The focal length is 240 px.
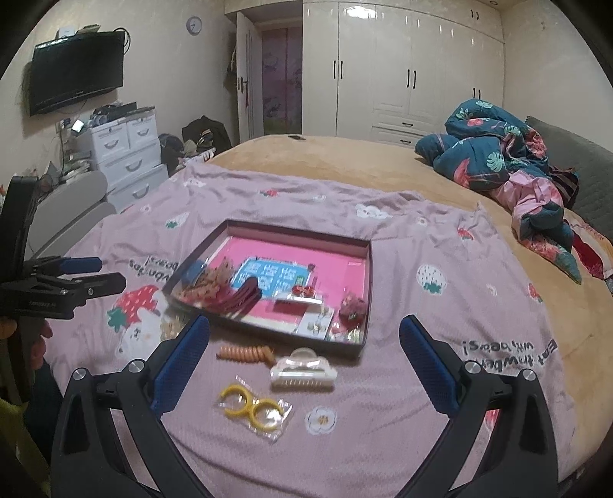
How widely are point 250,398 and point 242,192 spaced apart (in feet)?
1.807

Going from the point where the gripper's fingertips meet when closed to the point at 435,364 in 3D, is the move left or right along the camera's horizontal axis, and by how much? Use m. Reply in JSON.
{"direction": "right", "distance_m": 0.049}

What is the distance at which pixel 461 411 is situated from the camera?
46 millimetres

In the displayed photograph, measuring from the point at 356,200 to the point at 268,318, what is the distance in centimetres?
42.0

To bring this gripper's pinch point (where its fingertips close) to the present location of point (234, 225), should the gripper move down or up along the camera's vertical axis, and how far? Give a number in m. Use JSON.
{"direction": "up", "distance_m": 0.094}

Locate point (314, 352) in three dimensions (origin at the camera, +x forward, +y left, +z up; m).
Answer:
(0.259, -0.012, -0.119)

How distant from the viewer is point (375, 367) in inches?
10.42

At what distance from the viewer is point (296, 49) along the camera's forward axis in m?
2.497

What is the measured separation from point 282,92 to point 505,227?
137.07 inches

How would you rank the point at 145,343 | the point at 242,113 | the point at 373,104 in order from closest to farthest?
the point at 145,343 → the point at 373,104 → the point at 242,113

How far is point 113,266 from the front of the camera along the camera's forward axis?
39.2 cm

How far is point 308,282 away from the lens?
0.389 metres

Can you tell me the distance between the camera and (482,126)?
81.5 centimetres

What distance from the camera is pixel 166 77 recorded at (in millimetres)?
1406

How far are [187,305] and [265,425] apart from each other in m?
0.194

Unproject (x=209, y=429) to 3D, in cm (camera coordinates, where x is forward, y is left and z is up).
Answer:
(18.9, 10.5, -19.7)

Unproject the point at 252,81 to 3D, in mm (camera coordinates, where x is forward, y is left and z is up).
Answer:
(2635, 735, 2424)

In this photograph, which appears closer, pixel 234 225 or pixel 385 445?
pixel 385 445

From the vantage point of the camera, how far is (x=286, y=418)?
0.212 meters

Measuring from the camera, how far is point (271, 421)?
0.207 meters

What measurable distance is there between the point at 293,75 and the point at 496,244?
11.547 ft

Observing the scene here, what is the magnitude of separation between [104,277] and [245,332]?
199 millimetres

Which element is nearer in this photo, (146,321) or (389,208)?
(146,321)

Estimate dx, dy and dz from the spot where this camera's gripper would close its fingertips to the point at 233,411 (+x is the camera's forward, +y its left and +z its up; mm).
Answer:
(78, 79, -140)

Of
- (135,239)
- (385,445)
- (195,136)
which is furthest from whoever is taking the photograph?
(195,136)

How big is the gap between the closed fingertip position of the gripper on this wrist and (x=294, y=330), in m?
0.201
